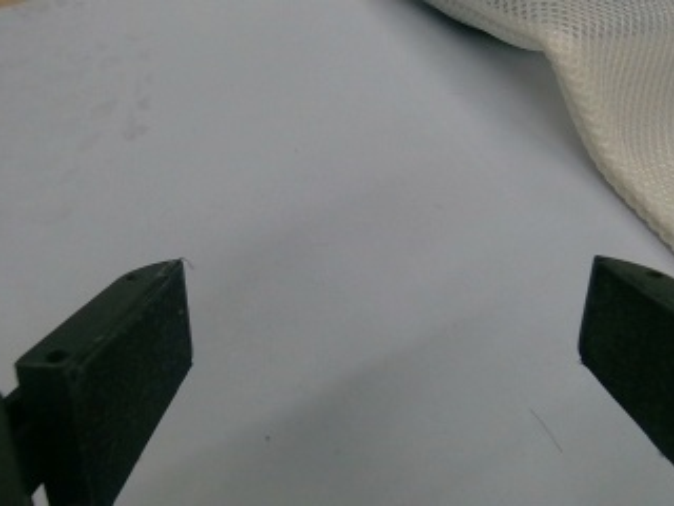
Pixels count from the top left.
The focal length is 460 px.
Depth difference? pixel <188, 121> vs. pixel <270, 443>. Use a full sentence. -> Compared with pixel <270, 443>, pixel <188, 121> is farther from the lens by 9.0cm.
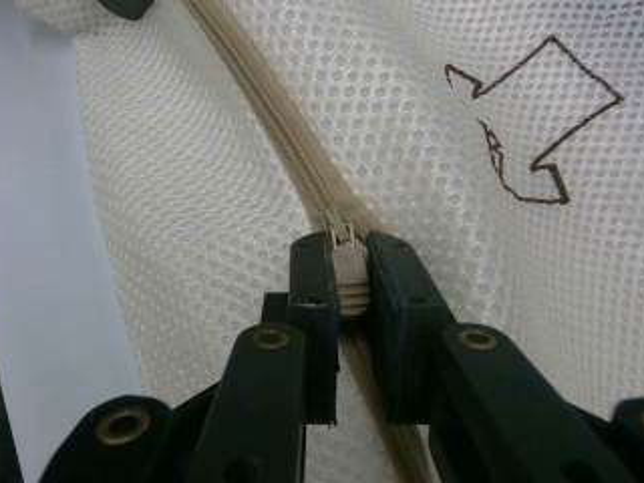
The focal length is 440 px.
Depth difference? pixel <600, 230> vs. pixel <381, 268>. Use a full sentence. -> Compared with pixel <381, 268>, pixel <600, 230> is farther from the lens by 6.2cm.
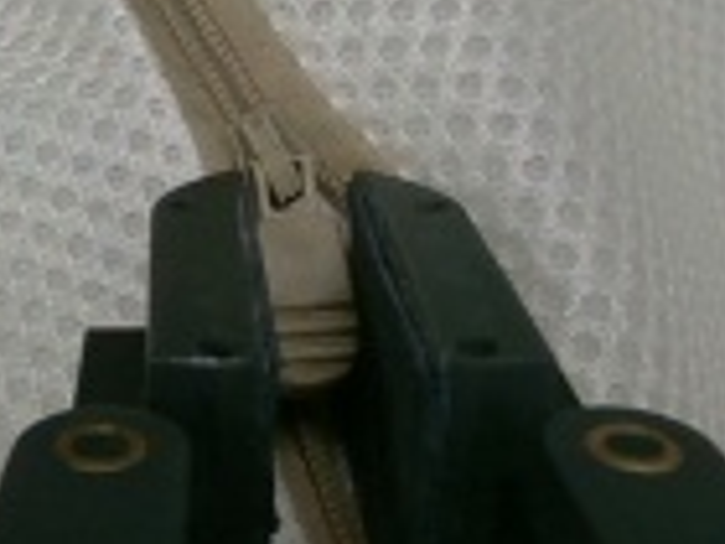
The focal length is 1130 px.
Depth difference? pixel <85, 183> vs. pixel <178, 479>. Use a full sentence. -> Compared with pixel <178, 479>, pixel <85, 183> is farther from the lens by 3.8cm.
